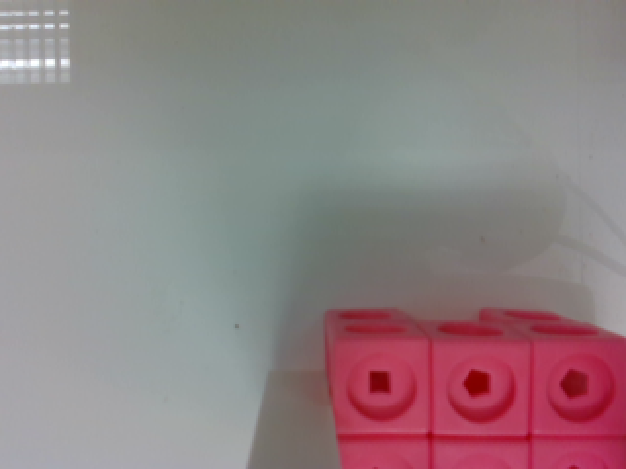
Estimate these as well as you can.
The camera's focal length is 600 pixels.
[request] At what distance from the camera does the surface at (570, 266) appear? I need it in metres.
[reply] 0.153 metres
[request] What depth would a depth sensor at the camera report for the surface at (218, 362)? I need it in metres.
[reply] 0.152 metres
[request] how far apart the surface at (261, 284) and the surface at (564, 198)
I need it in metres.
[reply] 0.079 metres
